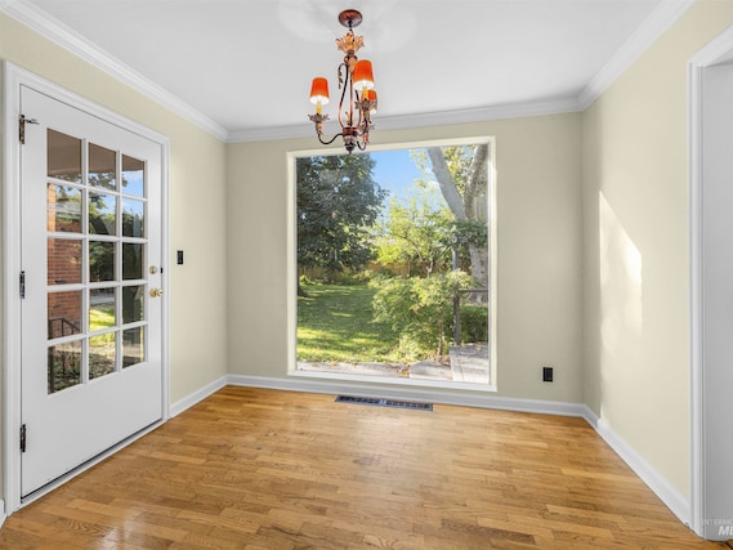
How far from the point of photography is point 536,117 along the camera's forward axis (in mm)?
3053

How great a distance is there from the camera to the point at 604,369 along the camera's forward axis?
2694 millimetres

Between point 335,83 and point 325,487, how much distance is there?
2.52m

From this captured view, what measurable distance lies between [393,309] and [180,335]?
1.84 metres

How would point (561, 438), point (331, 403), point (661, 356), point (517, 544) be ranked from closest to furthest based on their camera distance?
point (517, 544)
point (661, 356)
point (561, 438)
point (331, 403)

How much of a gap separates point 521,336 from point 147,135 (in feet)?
10.4

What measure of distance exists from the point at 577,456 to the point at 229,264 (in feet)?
10.4

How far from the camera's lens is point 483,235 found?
337 centimetres

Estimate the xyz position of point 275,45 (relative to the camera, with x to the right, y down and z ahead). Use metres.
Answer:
(-0.52, -1.31, 2.17)

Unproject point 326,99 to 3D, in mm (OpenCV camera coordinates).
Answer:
(-191, -824, 1803)

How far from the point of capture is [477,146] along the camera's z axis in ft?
11.0

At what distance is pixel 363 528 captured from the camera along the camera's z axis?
171 centimetres

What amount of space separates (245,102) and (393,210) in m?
1.52

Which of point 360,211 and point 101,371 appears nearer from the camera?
point 101,371

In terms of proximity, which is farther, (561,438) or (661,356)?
(561,438)

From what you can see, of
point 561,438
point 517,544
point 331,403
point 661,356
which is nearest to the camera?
point 517,544

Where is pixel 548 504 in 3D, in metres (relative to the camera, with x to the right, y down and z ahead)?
(0.89, 1.12, 1.92)

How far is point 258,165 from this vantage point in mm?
3596

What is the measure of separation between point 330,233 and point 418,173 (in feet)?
3.22

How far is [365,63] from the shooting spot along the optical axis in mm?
1684

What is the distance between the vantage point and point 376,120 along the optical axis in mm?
3279

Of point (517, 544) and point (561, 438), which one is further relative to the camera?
point (561, 438)

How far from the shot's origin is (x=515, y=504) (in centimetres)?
192
